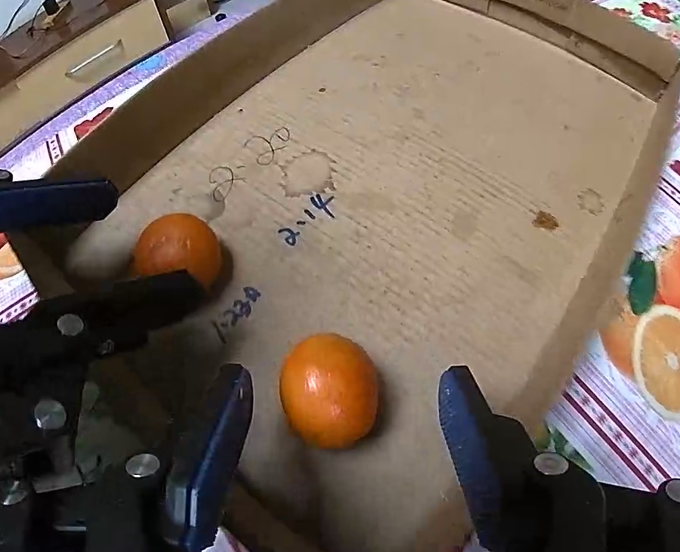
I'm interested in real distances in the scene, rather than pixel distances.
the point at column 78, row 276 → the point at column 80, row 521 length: 14.8cm
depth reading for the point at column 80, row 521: 6.5cm
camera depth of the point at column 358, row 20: 26.6cm
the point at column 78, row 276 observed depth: 18.7cm
